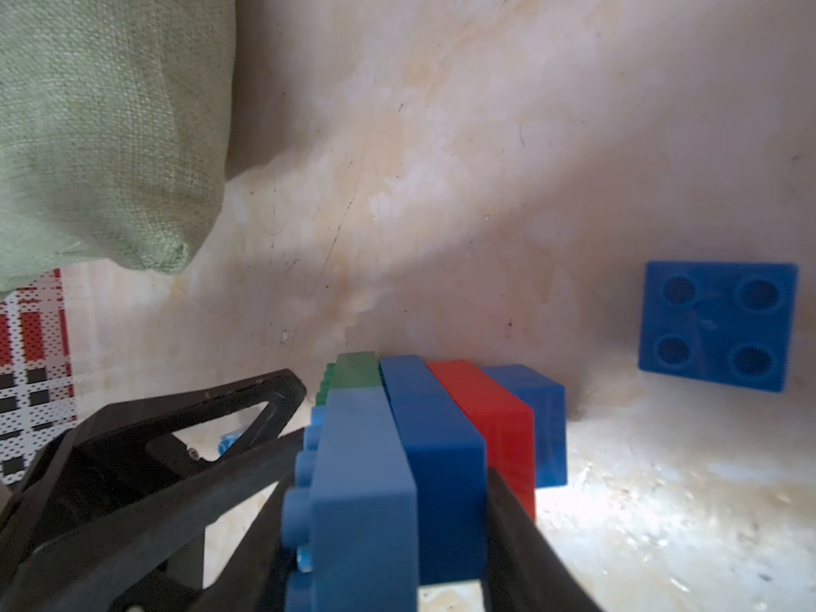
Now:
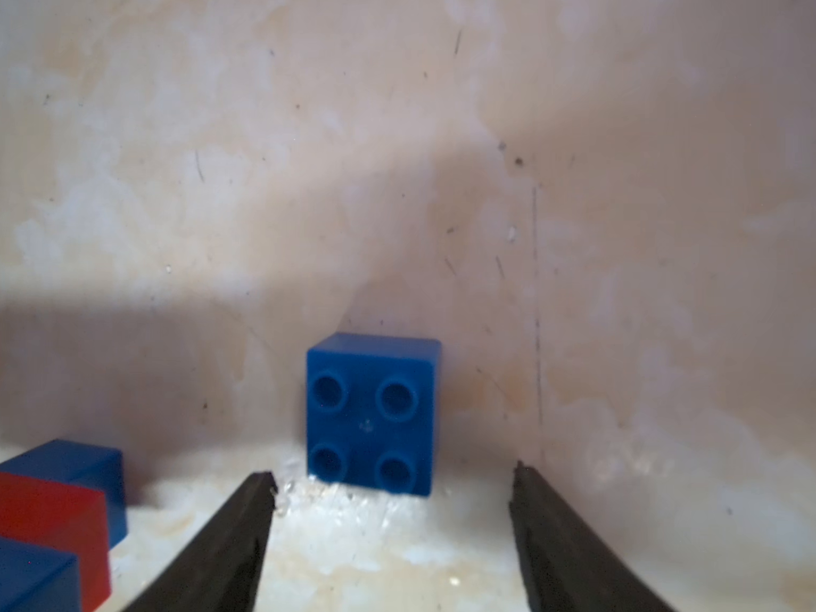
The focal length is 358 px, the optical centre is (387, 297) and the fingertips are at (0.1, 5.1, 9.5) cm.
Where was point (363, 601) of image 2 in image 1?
[662, 509]
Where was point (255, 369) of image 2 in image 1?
[560, 295]
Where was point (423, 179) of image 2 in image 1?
[762, 113]
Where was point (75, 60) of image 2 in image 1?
[425, 76]
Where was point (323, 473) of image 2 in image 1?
[659, 365]
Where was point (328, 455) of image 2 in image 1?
[675, 344]
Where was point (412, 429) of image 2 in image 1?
[775, 323]
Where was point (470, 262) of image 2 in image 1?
out of view
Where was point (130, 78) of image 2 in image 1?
[467, 80]
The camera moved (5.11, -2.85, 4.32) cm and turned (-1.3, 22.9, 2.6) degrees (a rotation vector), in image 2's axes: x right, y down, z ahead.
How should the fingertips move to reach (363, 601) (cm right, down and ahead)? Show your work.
Same point in image 1: (662, 509)
Lens distortion: small
Without the rotation = (662, 509) rotated by (1.3, -22.9, -2.6) degrees = (486, 453)
Disparity in y = 453 - 601 = -148 px
Pixels from centre = 453 - 297 = 156 px
Depth = (focal length * move down - pixels from centre * move ahead) / disparity = (358 * (-2.85) - 156 * 4.32) / (-148) = (-1020.3 - 673.92) / (-148) = -1694.22 / (-148) = 11.4 cm
Right of the camera ≈ -0.8 cm
Down from the camera ≈ 9.1 cm
From the fingertips = (right, down, depth) - fingertips = (-0.8, 9.1, 11.4) - (0.1, 5.1, 9.5) = (-0.9, 4.0, 1.9) cm
Would closing now pinch that exact spot? no
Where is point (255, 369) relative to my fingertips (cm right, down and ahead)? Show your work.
Same point in image 1: (560, 295)
Lens distortion: small
Without the rotation = (560, 295) rotated by (1.3, -22.9, -2.6) degrees = (405, 283)
Disparity in x = 405 - 255 = 150 px
Pixels from centre = 405 - 387 = 18 px
Depth = (focal length * move right - pixels from centre * move ahead) / disparity = (358 * 5.11 - 18 * 4.32) / 150 = (1829.38 - 77.76) / 150 = 1751.62 / 150 = 11.7 cm
Right of the camera ≈ -4.3 cm
Down from the camera ≈ 2.2 cm
From the fingertips = (right, down, depth) - fingertips = (-4.3, 2.2, 11.7) - (0.1, 5.1, 9.5) = (-4.4, -2.9, 2.2) cm
Would closing now pinch that exact spot? no
